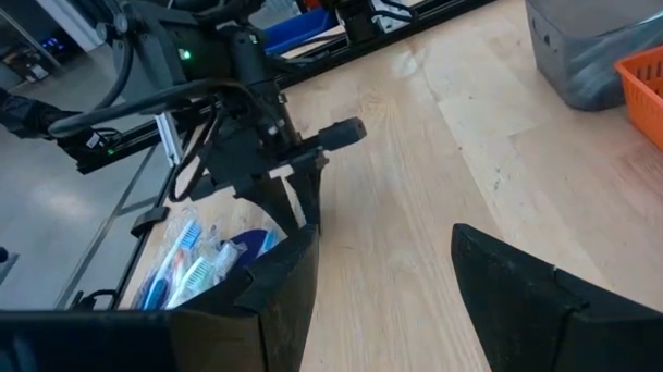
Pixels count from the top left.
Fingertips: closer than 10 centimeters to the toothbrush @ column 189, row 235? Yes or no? no
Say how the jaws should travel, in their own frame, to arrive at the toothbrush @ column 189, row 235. left: 17.2 centimeters, down: 12.2 centimeters, forward: 21.3 centimeters
